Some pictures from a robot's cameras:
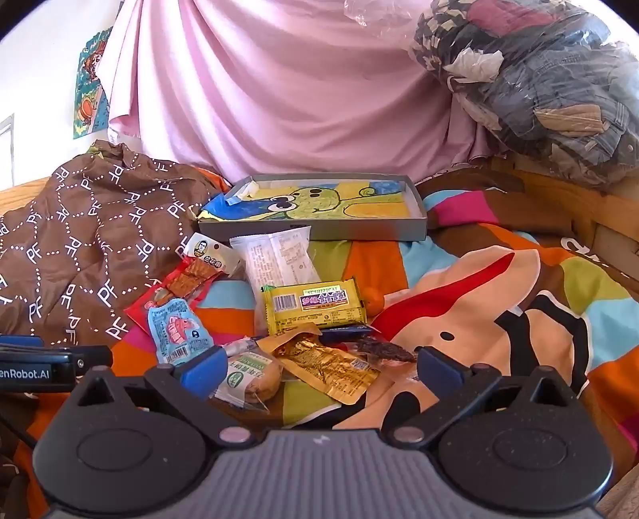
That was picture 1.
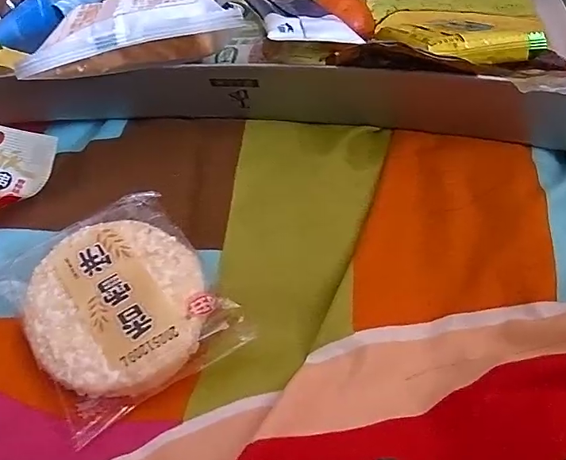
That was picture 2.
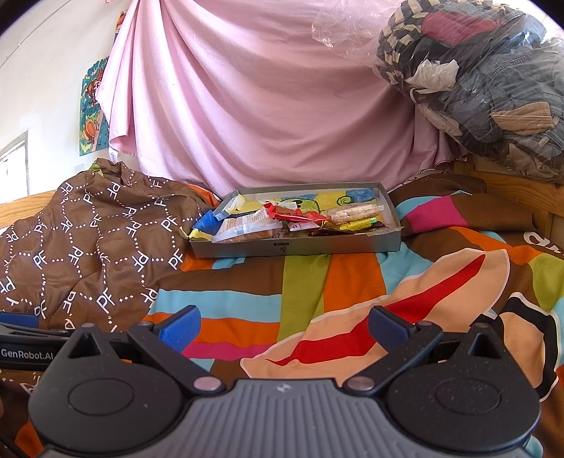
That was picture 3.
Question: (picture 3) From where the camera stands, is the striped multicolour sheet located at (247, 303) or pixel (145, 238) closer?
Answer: the striped multicolour sheet located at (247, 303)

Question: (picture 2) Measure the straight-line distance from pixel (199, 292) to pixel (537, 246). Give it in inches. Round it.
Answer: about 5 inches

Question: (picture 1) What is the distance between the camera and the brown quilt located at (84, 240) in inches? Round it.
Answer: about 14 inches

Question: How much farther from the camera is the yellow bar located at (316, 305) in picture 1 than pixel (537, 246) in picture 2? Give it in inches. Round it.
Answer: 4 inches

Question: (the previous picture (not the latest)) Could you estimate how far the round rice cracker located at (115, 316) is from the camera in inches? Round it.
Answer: about 8 inches

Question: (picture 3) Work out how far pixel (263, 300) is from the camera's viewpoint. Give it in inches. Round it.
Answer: about 14 inches

